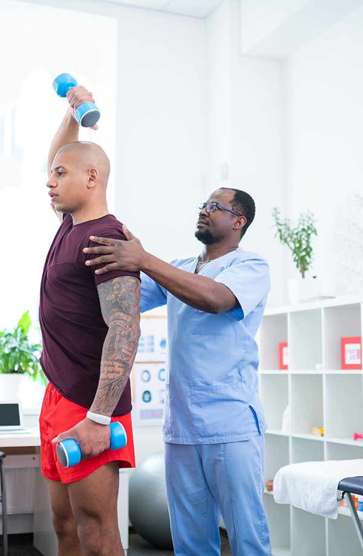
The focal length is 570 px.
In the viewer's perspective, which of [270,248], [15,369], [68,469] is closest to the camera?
[68,469]

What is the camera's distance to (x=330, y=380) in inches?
104

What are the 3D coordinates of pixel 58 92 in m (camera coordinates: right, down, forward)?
(-0.35, -0.52, 1.61)

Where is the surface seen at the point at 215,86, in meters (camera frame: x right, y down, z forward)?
(0.23, -1.31, 3.87)

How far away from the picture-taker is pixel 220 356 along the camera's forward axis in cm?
166

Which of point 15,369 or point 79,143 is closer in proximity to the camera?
point 79,143

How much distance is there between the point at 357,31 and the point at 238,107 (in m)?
0.85

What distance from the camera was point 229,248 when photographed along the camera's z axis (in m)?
1.89

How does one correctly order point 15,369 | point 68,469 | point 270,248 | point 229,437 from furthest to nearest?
point 270,248
point 15,369
point 229,437
point 68,469

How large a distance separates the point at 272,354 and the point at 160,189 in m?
1.35

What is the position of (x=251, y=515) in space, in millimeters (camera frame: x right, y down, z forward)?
(198, 665, 1595)

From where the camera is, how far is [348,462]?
2137 millimetres

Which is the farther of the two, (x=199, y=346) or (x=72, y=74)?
(x=72, y=74)

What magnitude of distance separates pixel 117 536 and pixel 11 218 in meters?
2.49

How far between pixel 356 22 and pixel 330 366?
1.92m

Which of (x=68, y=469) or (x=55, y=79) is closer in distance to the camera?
(x=68, y=469)

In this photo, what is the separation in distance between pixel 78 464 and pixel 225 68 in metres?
3.14

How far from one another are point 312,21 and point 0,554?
11.0ft

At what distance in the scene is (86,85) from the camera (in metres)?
3.56

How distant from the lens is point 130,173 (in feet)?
12.2

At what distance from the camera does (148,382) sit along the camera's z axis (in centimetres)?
351

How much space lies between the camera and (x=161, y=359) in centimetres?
356

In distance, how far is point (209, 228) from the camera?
1.87m
